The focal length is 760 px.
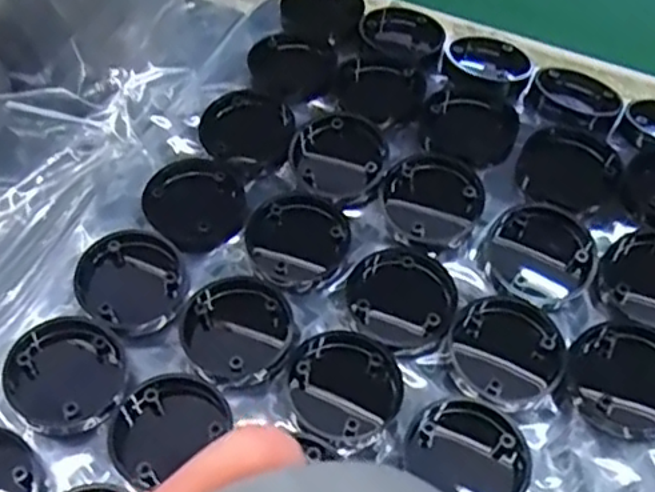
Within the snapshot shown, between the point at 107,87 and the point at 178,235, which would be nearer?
the point at 178,235

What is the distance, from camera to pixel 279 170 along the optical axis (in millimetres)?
239

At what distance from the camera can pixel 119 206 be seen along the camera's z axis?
0.229 m

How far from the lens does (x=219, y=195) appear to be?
0.233 metres

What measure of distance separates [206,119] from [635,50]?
137.8cm

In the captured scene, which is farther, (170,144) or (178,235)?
(170,144)

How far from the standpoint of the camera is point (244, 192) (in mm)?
233

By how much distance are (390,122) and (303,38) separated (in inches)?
1.98

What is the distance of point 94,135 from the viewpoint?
250 mm

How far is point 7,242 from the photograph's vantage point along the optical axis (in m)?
0.224

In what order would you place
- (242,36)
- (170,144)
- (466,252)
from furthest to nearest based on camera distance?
(242,36)
(170,144)
(466,252)

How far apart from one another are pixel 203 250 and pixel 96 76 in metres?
0.077

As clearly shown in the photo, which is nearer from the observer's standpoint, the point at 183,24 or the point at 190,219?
the point at 190,219

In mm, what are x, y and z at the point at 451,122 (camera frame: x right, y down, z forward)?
(40, -40, 246)

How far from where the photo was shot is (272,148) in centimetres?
24.1

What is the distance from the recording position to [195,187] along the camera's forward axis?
0.235 meters

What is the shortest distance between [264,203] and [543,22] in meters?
1.302

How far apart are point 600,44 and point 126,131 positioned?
1.343 meters

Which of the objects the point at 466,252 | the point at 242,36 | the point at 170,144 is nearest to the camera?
the point at 466,252

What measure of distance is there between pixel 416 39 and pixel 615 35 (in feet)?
4.213

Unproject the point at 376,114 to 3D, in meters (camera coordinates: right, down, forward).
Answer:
(0.016, -0.043, 0.248)

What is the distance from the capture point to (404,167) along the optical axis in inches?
9.30

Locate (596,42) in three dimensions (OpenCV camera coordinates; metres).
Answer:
(0.497, -0.377, 1.421)
